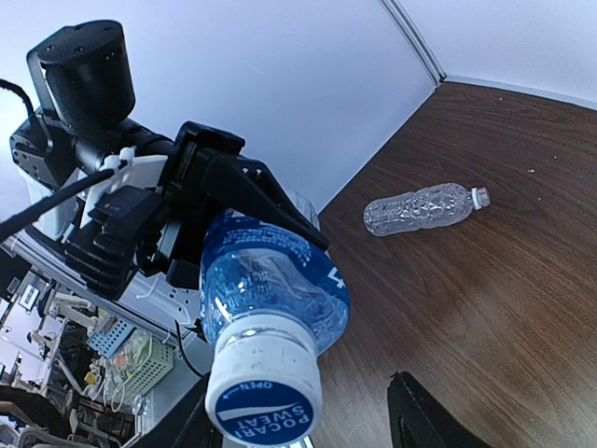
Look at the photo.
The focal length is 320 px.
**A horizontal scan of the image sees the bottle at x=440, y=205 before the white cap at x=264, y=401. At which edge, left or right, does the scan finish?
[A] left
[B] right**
[A]

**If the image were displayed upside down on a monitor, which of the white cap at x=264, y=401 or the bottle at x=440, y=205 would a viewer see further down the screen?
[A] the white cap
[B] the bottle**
[B]

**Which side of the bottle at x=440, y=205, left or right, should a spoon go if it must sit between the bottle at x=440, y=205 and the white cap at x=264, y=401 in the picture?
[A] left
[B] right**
[A]

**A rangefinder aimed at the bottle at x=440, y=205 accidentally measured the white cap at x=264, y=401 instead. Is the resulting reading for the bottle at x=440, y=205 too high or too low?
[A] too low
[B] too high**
[A]

